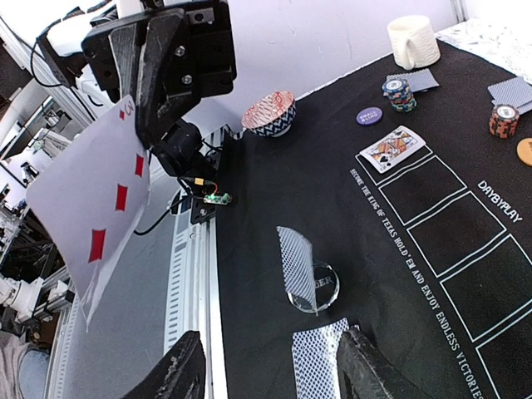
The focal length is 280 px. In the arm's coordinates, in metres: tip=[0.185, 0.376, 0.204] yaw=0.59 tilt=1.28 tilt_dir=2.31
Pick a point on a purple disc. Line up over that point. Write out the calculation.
Purple disc: pixel (368, 116)
Where the gripper would land: (368, 385)
Error right in the picture ≈ 0.102 m
Error up in the picture ≈ 0.384 m
Picture right, in the arm's axes = (cos(yaw), sin(yaw)) = (cos(0.59), sin(0.59)) = (0.831, 0.556)
Picture up, in the arm's axes = (-sin(yaw), cos(yaw)) = (-0.556, 0.831)
Move = error right × picture right + error up × picture up = 0.102 × (0.831, 0.556) + 0.384 × (-0.556, 0.831) = (-0.129, 0.376) m
Goal = tip + move = (0.185, 0.376) + (-0.129, 0.376) = (0.056, 0.752) m
Distance to move = √((-0.129)² + 0.376²) = 0.398 m
Lined up before the move (within 0.02 m)? 0.398 ≥ 0.02, so no
